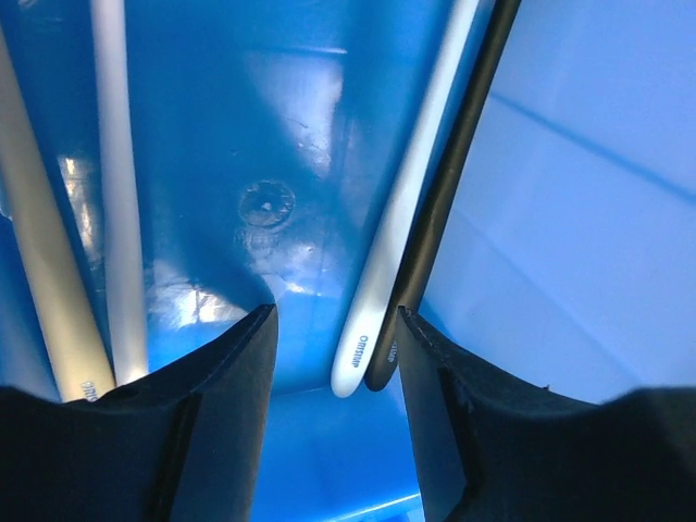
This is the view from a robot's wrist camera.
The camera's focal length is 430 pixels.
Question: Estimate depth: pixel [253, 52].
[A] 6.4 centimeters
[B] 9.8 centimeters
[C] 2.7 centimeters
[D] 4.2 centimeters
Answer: B

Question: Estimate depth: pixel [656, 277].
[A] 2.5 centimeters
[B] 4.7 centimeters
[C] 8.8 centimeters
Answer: C

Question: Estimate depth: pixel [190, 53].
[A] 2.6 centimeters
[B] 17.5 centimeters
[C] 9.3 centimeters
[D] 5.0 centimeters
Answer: C

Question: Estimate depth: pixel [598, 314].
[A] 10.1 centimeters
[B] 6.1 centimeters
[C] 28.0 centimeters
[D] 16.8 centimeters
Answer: A

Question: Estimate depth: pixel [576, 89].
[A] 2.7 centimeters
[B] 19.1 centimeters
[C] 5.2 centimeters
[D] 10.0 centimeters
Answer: D

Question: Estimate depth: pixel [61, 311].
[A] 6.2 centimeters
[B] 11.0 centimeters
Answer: B

